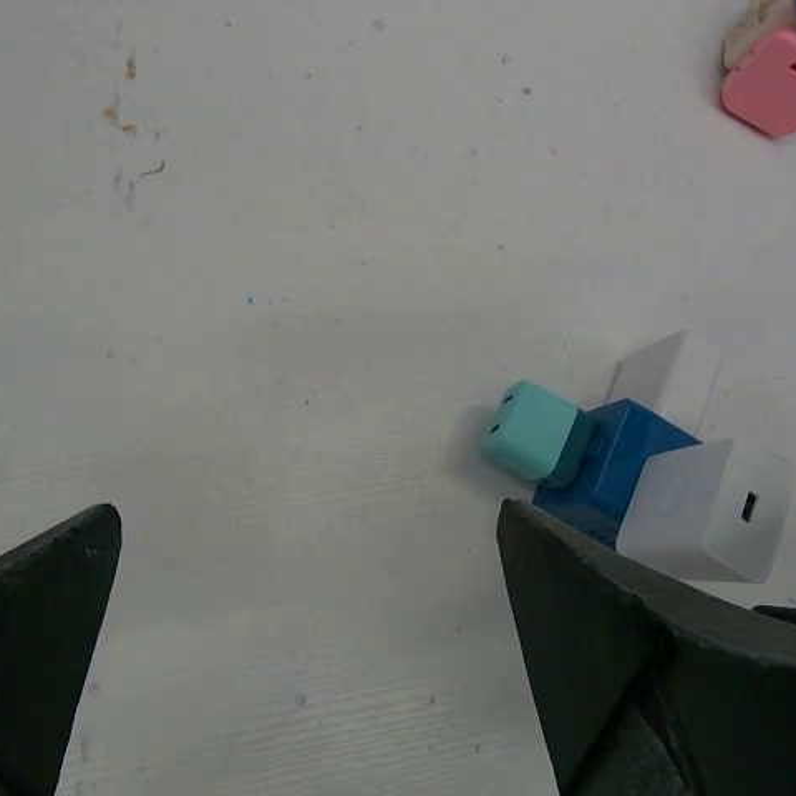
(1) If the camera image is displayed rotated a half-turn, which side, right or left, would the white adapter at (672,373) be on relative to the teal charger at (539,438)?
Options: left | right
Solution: left
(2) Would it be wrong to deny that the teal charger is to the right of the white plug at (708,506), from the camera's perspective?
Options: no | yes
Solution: no
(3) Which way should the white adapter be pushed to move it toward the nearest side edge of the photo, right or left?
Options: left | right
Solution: right
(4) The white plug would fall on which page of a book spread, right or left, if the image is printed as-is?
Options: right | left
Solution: right
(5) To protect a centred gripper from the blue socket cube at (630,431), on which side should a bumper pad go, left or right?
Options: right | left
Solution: right
